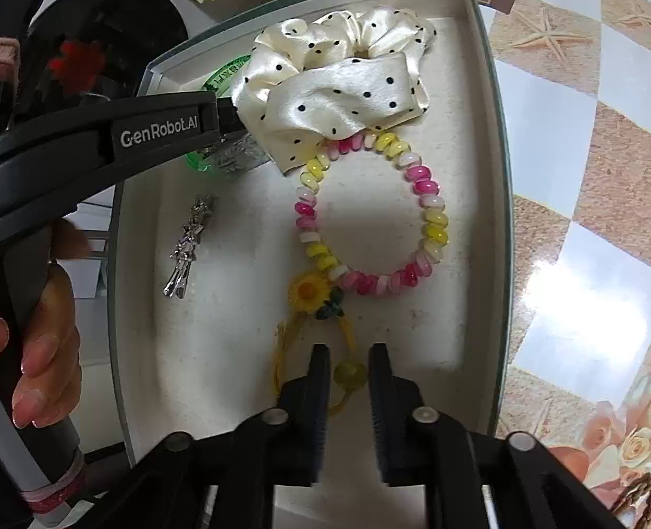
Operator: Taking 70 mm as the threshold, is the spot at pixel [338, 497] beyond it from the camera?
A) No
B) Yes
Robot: B) Yes
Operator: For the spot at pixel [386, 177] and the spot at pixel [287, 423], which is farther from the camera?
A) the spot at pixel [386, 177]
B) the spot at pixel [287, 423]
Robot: A) the spot at pixel [386, 177]
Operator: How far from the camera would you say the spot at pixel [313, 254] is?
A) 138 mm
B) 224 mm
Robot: A) 138 mm
